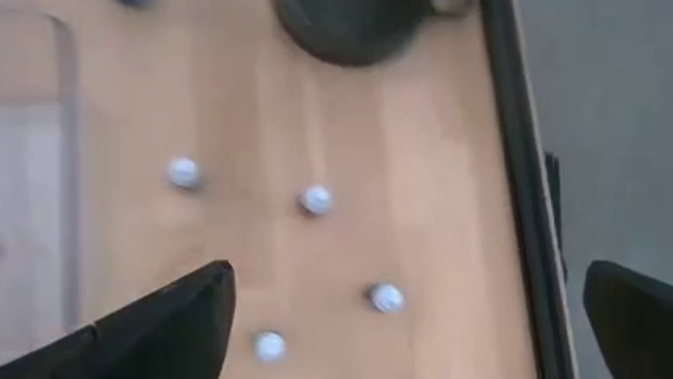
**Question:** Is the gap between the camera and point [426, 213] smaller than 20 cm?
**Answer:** No

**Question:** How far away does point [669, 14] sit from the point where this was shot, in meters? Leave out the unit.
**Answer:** 1.409

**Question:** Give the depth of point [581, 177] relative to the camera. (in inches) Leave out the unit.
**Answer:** 48.9

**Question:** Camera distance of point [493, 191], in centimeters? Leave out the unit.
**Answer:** 40.4

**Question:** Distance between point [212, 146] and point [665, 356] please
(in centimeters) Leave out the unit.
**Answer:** 33.2

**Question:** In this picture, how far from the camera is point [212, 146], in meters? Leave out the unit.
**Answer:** 0.370

